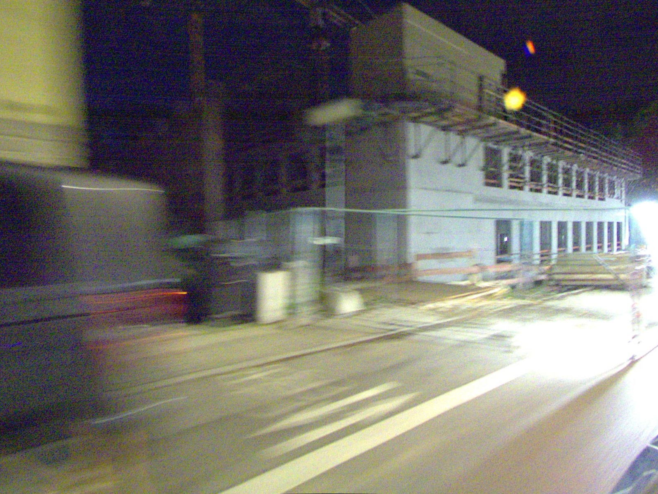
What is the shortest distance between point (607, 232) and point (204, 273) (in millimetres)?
43273

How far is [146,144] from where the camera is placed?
14903mm

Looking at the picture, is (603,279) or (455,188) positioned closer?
(603,279)

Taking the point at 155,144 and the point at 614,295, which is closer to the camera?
the point at 614,295

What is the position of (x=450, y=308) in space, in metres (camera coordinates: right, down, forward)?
(2.67, 1.30, 9.01)

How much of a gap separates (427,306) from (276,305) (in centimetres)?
367

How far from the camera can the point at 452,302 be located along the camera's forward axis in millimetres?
9084

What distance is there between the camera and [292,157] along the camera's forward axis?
24.1m

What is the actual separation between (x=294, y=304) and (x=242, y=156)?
21719 mm

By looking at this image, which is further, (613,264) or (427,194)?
(427,194)

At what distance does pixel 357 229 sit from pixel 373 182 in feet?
8.20

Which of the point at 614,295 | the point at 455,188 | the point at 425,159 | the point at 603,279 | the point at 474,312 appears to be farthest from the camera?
the point at 455,188

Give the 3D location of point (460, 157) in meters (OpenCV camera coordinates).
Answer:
(6.92, -4.54, 21.35)

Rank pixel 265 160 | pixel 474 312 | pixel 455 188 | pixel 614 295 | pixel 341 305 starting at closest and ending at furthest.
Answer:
pixel 341 305, pixel 474 312, pixel 614 295, pixel 455 188, pixel 265 160

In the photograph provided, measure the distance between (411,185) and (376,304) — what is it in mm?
10623

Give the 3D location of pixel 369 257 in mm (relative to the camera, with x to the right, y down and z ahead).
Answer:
(2051, 499, 20522)

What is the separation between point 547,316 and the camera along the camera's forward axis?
817cm

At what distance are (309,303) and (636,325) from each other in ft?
19.8

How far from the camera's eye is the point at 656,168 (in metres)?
46.5

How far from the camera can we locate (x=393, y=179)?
62.9 feet

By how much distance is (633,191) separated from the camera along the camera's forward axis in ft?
159

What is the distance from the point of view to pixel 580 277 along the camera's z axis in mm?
13984

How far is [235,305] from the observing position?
6.82 m
